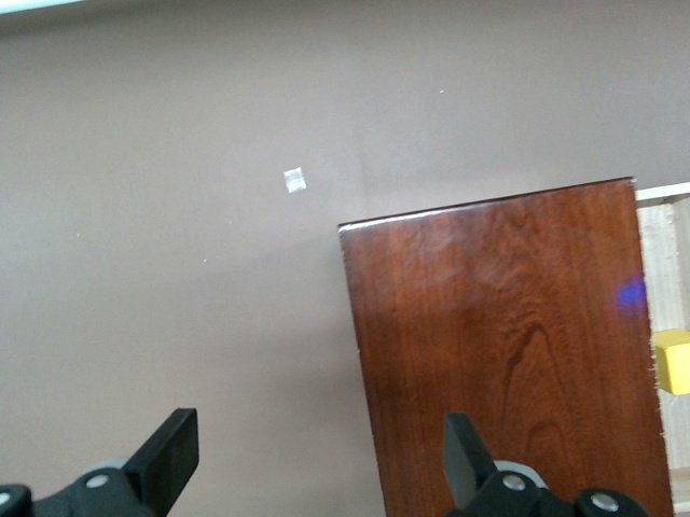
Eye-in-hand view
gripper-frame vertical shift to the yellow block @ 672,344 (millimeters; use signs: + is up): -40
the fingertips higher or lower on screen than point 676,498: higher
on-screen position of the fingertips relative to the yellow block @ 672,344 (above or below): below
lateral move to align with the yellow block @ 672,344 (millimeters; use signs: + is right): +333
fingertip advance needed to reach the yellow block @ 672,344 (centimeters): 25
